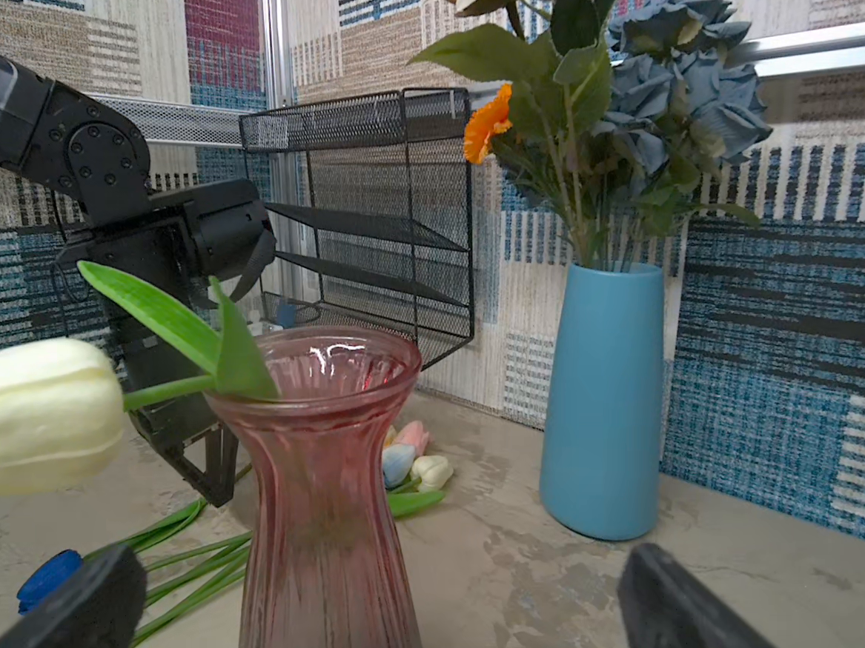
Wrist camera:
Question: Please, the length of the blue vase, in mm? Roughly is fine. Answer in a sentence.
Answer: It's 212 millimetres long.

Question: depth of the blue vase
I need it in mm. Roughly is fine. Answer in a sentence.
Answer: The camera is 404 millimetres from the blue vase.

Question: What's the 3D distance the cream tulip at (21, 412) to the blue vase at (604, 399), in mm? Roughly is fine. Answer in a sentence.
Answer: I'd say 395 millimetres.

